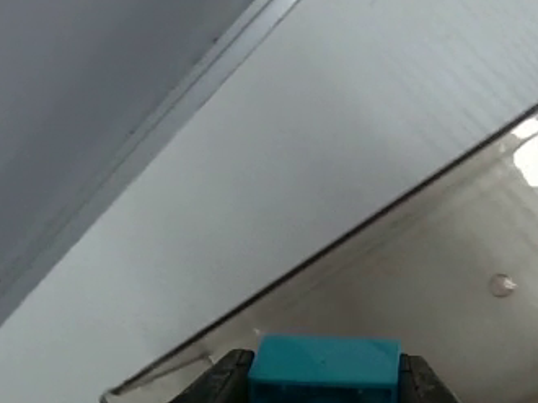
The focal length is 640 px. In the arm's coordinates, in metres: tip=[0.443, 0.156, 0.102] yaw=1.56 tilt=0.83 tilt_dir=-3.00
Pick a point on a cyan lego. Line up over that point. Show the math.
Cyan lego: pixel (323, 392)
Where the gripper would land: (326, 368)
Error right in the image ~ 0.002 m
Error up in the image ~ -0.003 m
Image right, in the arm's axes = (cos(yaw), sin(yaw)) = (cos(1.56), sin(1.56)) = (0.011, 1.000)
Image up, in the arm's axes = (-sin(yaw), cos(yaw)) = (-1.000, 0.011)
Move = error right * image right + error up * image up = 0.002 * (0.011, 1.000) + (-0.003) * (-1.000, 0.011) = (0.003, 0.002) m
Goal = tip + move = (0.443, 0.156) + (0.003, 0.002) = (0.446, 0.158) m
Distance to move = sqrt(0.003**2 + 0.002**2) = 0.004 m
Lined up before the move (within 0.02 m)? 0.004 < 0.02, so yes
